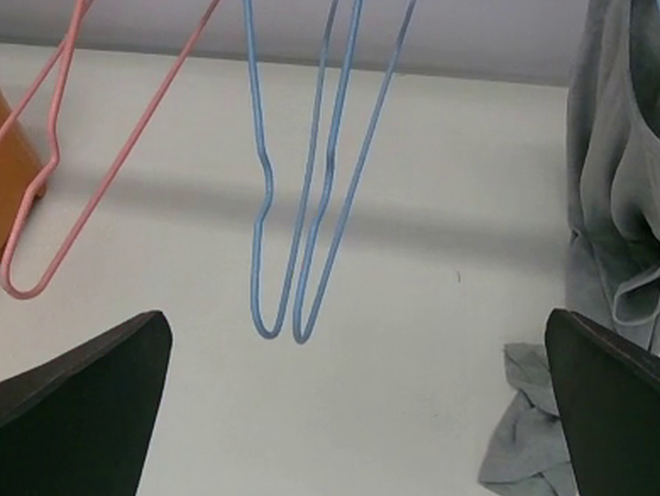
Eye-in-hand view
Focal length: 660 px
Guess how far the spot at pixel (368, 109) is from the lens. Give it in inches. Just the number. 31.6
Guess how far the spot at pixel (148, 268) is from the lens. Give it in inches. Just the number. 27.8
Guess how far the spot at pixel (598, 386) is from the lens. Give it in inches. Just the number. 4.7
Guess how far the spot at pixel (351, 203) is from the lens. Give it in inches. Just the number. 28.4
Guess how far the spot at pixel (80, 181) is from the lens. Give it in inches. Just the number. 31.2
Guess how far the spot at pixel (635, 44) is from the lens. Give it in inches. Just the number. 16.5
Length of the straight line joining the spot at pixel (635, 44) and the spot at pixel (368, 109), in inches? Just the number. 16.3
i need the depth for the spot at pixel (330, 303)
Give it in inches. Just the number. 25.7
